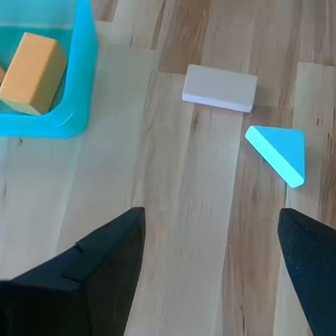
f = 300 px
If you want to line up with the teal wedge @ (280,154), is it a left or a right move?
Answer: right
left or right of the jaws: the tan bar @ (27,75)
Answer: left
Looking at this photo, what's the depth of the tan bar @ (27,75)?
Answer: 241 mm
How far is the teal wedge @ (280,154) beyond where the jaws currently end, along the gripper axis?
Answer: 125 mm
